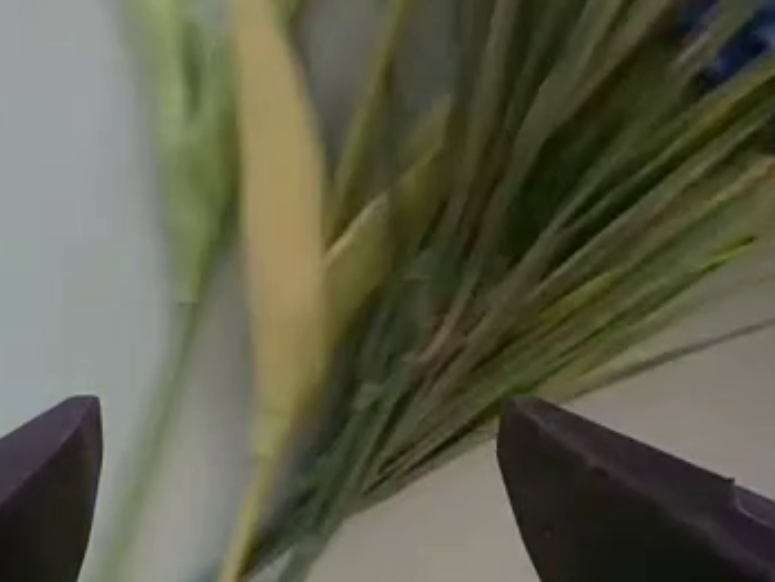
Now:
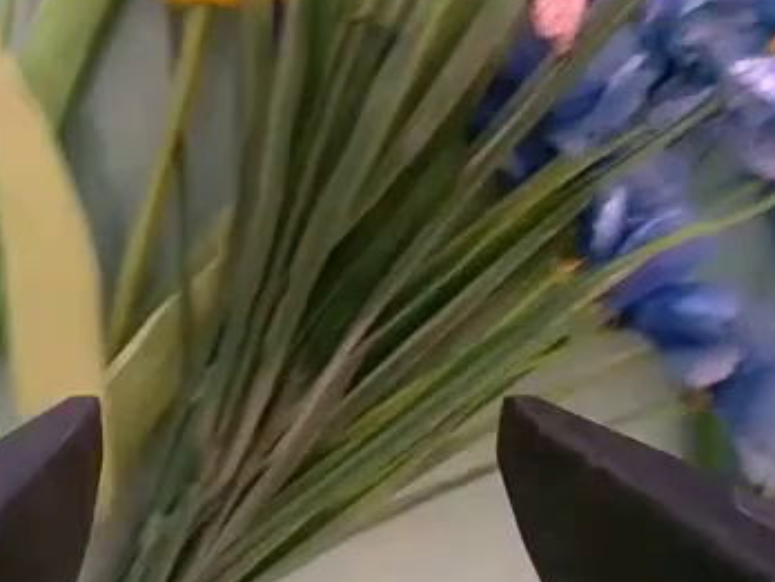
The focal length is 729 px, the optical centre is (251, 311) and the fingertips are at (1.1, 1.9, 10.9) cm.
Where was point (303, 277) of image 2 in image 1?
[516, 167]
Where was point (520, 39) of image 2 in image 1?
out of view
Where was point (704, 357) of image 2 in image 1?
out of view
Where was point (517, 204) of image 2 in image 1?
[721, 99]
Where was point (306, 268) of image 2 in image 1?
[519, 159]
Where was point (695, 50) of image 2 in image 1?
out of view
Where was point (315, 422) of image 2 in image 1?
[511, 307]
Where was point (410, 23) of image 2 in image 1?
out of view
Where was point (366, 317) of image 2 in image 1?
[566, 208]
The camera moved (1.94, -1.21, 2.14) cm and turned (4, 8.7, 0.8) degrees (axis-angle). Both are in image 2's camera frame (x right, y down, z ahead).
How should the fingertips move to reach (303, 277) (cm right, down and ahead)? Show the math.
Same point in image 1: (516, 167)
Lens distortion: small
Without the rotation = (516, 167) rotated by (-4, -8.7, -0.8) degrees = (393, 221)
Shift in x = 393 - 303 = 90 px
Pixels from centre = 393 - 251 = 142 px
Depth = (focal length × move right - pixels from centre × move ahead) / shift = (729 × 1.94 - 142 × 2.14) / 90 = (1414.26 - 303.88) / 90 = 1110.38 / 90 = 12.3 cm
Right of the camera = (x - centre x) × depth / focal length = (303 - 251) × 12.3 / 729 = 0.9 cm
Down from the camera = (y - centre y) × depth / focal length = (277 - 311) × 12.3 / 729 = -0.6 cm
Offset = (right, down, depth) - fingertips = (0.9, -0.6, 12.3) - (1.1, 1.9, 10.9) = (-0.2, -2.5, 1.4) cm
If I closed now, would that point be between the fingertips? no
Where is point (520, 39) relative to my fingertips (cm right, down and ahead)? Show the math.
Same point in image 1: out of view, so can't triangulate
Depth ≈ 11.6 cm
Right of the camera = (x - centre x) × depth / focal length = (520 - 251) × 11.6 / 729 = 4.3 cm
Down from the camera = (y - centre y) × depth / focal length = (39 - 311) × 11.6 / 729 = -4.3 cm
Offset = (right, down, depth) - fingertips = (4.3, -4.3, 11.6) - (1.1, 1.9, 10.9) = (3.2, -6.2, 0.7) cm
If I closed now, would that point be between the fingertips? no
